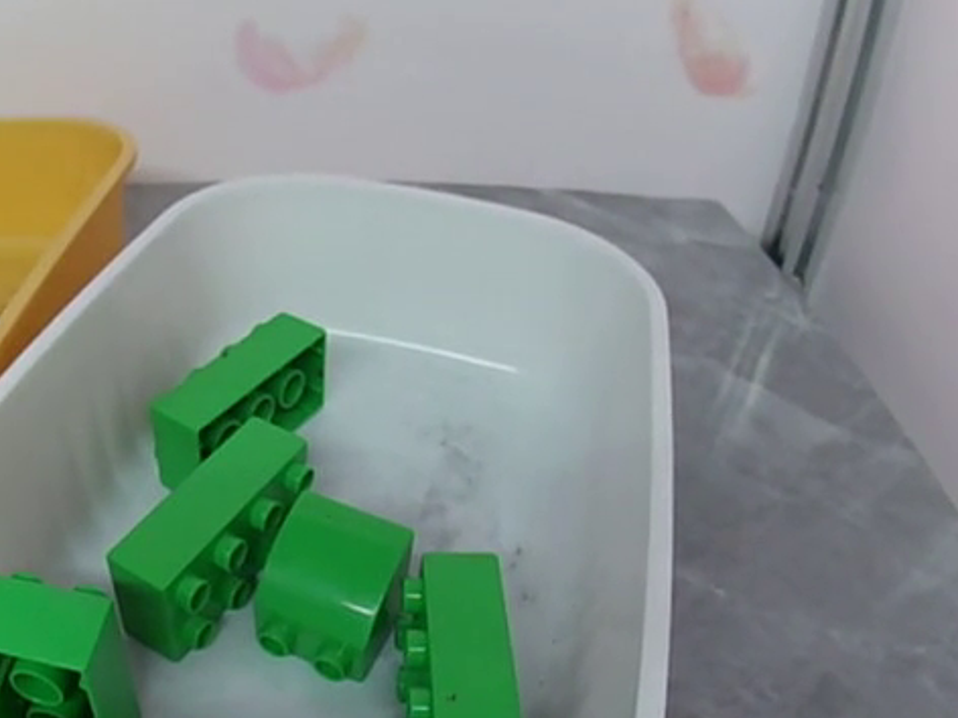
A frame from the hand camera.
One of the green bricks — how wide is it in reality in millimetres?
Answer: approximately 34 millimetres
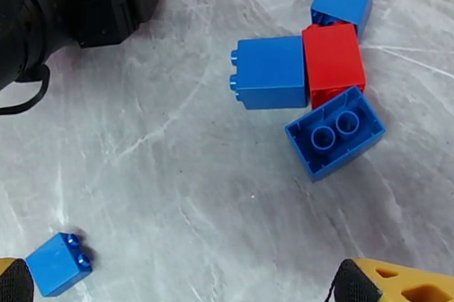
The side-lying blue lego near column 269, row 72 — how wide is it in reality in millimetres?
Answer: approximately 43 millimetres
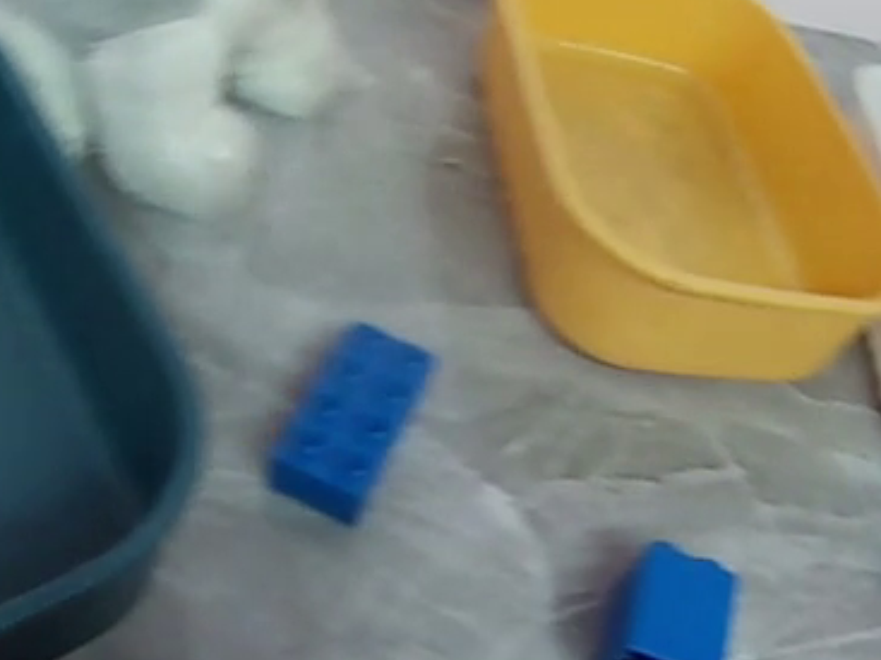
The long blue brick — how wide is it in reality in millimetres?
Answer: approximately 35 millimetres
